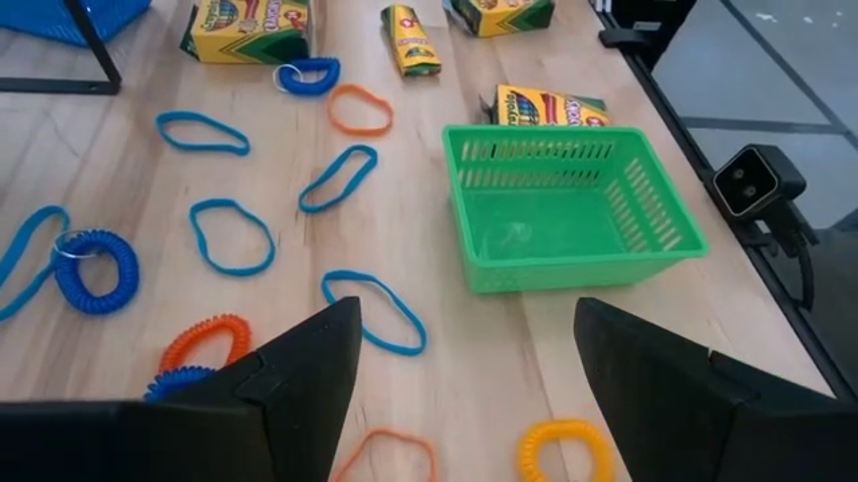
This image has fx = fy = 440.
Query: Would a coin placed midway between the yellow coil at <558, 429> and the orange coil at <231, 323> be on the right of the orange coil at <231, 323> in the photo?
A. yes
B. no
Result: A
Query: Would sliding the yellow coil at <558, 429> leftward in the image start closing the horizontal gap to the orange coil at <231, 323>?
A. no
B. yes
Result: B
